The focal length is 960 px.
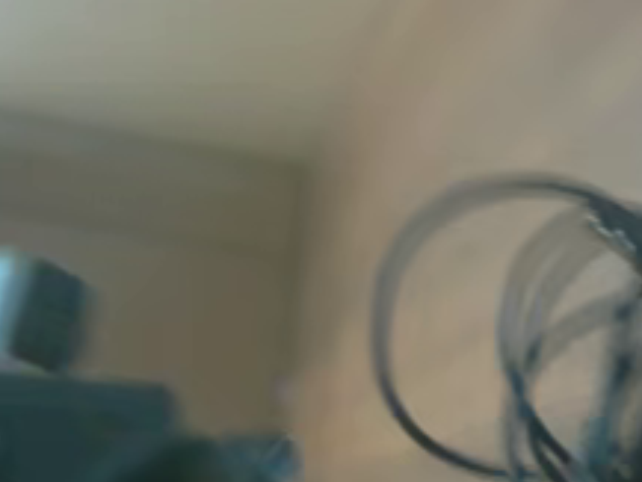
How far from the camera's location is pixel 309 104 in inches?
39.73

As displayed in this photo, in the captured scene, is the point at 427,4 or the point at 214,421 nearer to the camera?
the point at 427,4

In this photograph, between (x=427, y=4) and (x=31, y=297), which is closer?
(x=31, y=297)

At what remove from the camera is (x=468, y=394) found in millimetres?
483

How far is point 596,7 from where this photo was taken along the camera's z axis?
395 millimetres

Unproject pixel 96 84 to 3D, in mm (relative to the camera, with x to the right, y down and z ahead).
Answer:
(-225, -161, 1017)

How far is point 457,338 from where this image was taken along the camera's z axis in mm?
515

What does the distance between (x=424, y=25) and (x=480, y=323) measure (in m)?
0.269

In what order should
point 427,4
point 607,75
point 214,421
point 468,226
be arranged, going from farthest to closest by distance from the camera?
point 214,421 > point 427,4 > point 468,226 > point 607,75

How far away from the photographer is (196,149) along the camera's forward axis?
114.3 centimetres

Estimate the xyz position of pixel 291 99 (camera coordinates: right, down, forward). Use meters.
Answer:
(-0.026, -0.147, 1.000)

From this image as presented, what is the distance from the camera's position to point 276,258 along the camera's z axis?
3.735 feet

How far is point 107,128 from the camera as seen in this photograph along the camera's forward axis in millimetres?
1112

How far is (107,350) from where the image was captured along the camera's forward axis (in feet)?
3.547

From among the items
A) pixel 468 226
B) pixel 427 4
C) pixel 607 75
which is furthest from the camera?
pixel 427 4

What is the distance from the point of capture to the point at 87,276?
1.100 metres

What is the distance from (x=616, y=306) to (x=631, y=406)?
3.9cm

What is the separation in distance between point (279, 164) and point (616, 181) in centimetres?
81.4

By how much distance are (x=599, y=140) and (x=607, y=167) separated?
14mm

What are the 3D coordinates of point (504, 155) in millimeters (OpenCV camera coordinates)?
(94, -44, 480)

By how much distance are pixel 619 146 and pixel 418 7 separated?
36.4 cm

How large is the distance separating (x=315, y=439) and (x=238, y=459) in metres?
0.486

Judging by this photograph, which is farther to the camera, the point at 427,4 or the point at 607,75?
the point at 427,4
